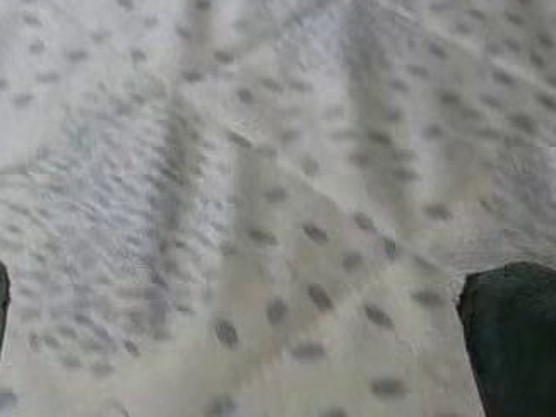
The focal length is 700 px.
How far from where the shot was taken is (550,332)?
8.4 centimetres

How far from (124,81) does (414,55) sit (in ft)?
0.363

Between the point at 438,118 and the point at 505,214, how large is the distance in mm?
45

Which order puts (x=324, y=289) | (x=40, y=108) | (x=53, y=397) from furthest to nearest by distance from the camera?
(x=40, y=108), (x=324, y=289), (x=53, y=397)

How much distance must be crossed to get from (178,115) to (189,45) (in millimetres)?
40

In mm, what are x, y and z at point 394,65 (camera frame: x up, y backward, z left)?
(53, -271, -42)

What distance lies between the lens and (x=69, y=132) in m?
0.223

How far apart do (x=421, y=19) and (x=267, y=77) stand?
0.076 metres

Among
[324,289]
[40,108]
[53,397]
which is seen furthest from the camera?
[40,108]

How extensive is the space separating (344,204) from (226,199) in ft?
0.119

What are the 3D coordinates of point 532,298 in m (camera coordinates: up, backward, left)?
(-0.011, -0.091, -0.031)

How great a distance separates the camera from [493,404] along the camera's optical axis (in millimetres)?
99

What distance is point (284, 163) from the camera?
22.8 cm

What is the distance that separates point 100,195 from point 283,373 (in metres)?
0.078

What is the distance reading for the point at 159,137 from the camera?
0.227 meters

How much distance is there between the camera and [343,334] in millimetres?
187

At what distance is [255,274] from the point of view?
0.195 m

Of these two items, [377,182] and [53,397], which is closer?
[53,397]

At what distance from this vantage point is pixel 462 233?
0.718 feet

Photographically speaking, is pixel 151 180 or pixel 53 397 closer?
pixel 53 397

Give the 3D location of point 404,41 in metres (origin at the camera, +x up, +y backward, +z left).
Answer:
(0.064, -0.282, -0.047)

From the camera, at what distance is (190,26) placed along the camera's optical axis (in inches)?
10.67

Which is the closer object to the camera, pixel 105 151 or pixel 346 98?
pixel 105 151
